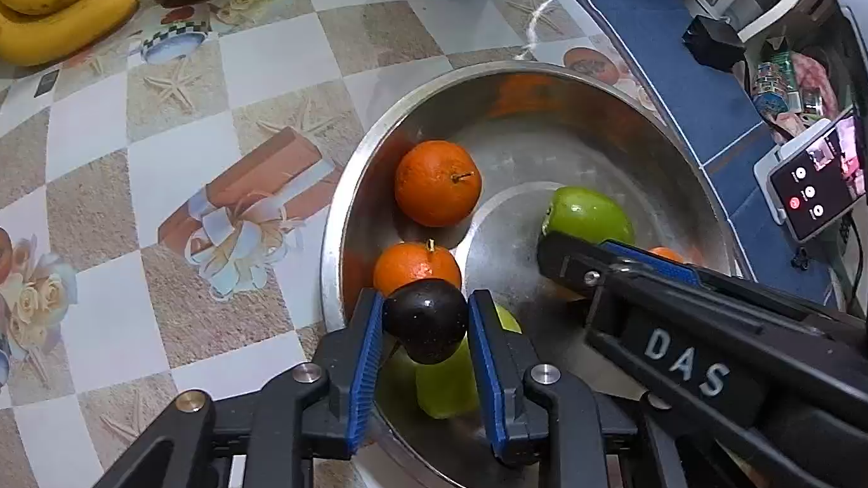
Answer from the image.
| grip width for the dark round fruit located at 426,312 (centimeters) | 2.5 |
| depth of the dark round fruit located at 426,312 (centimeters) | 11.5 |
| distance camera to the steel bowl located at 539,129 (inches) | 8.8 |
